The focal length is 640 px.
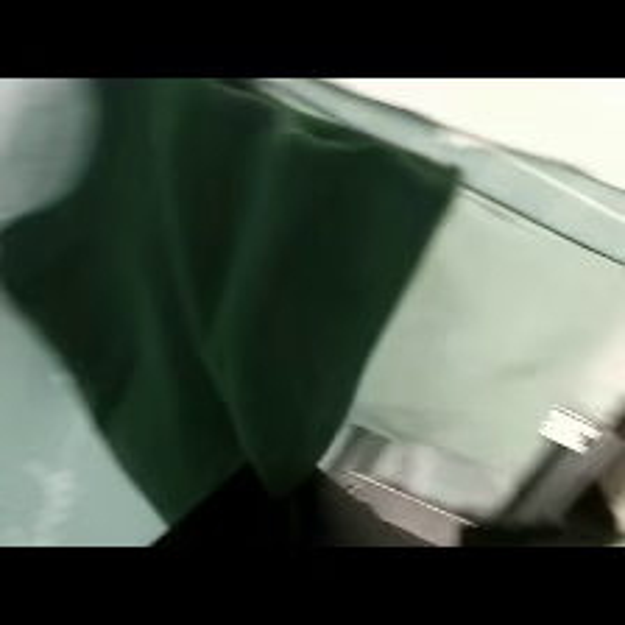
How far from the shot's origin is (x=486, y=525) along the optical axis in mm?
497

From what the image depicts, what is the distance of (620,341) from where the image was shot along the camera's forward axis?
1.452ft

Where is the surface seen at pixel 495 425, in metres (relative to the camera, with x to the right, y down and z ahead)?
(0.165, 0.058, 0.472)

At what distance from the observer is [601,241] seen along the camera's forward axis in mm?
421

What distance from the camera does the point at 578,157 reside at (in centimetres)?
41.0

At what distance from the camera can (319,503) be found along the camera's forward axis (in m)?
0.153

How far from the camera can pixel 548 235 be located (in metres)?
0.422

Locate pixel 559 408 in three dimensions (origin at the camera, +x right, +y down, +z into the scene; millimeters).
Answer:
(208, 44, 462)

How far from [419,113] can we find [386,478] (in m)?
0.266

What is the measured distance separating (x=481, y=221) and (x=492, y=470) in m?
0.189

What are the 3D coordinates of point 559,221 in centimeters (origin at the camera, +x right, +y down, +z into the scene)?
(18.9, -8.2, 42.0)

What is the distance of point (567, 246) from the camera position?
1.393 feet

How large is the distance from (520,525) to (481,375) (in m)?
0.130

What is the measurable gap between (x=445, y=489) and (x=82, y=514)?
297 mm

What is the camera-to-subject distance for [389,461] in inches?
19.32

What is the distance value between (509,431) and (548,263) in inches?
4.98

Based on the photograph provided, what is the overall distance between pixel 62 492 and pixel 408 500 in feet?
0.922

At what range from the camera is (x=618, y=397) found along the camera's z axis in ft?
1.494
